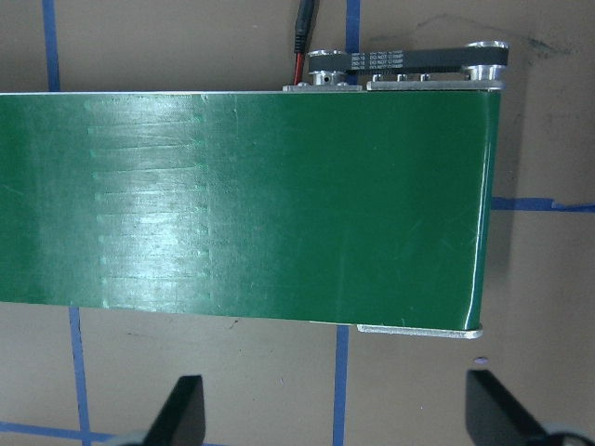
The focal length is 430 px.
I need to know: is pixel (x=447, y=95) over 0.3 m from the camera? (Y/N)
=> N
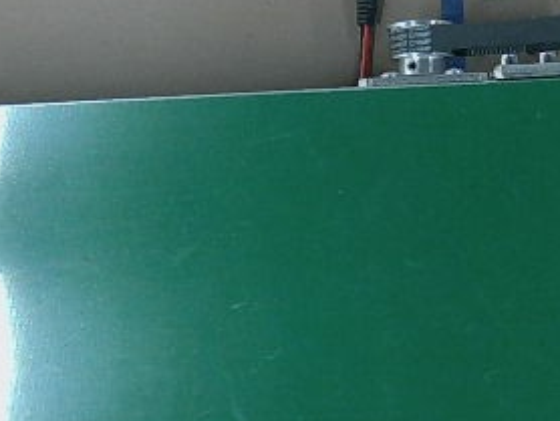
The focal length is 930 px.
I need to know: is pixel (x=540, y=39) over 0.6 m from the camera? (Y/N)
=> N
